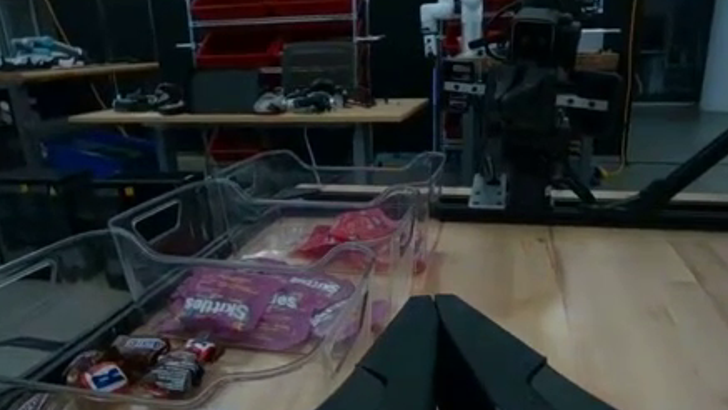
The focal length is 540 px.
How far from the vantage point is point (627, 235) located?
671 mm

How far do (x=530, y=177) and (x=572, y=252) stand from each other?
134mm

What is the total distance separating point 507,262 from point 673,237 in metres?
0.229

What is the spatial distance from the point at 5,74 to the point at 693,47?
17.603ft

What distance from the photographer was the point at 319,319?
19.08 inches

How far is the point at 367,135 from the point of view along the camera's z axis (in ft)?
9.290

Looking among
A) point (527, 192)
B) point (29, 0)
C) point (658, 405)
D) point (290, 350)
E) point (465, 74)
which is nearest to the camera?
point (658, 405)

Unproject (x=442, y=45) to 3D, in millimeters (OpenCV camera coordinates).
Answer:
(398, -803, 2750)

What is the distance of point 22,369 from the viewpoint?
1.397 feet

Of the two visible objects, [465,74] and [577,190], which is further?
[577,190]

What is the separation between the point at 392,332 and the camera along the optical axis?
0.086 m

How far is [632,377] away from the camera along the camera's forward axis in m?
0.390

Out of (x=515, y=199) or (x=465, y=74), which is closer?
(x=465, y=74)

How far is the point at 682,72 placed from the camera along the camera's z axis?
194.50 inches

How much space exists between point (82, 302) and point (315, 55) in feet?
9.548

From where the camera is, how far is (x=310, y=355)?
0.418 metres

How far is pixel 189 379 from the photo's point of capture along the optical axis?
0.384 m

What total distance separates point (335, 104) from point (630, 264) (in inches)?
86.83

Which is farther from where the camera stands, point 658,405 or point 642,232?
point 642,232

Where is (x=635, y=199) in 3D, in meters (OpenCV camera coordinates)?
(0.358, -0.008, 0.700)

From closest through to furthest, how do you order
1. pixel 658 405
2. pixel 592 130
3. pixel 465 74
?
pixel 658 405
pixel 592 130
pixel 465 74

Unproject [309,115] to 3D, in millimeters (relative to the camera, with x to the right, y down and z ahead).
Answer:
(-254, -412, 2536)

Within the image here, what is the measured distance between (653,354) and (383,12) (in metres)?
3.476
